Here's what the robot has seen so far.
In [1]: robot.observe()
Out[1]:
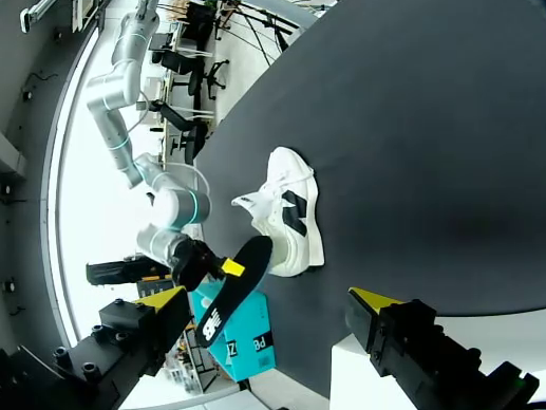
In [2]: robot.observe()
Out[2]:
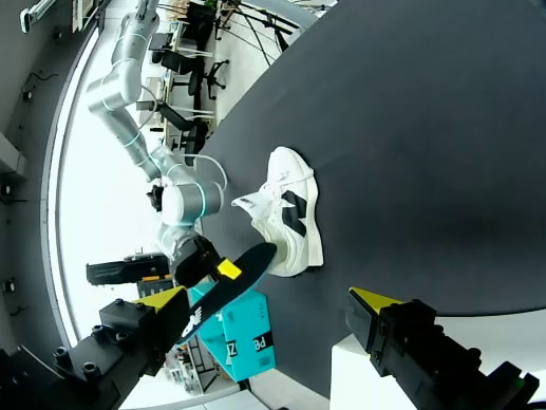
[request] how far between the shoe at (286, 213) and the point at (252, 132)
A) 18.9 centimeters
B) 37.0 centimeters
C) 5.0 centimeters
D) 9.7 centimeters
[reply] B
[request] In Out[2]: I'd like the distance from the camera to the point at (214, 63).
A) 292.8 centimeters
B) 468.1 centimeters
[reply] A
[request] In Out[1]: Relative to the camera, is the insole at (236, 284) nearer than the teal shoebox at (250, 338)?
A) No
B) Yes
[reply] B
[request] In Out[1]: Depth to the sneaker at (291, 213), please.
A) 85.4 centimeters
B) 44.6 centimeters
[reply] B
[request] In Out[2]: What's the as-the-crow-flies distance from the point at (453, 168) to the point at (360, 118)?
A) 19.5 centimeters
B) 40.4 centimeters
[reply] A
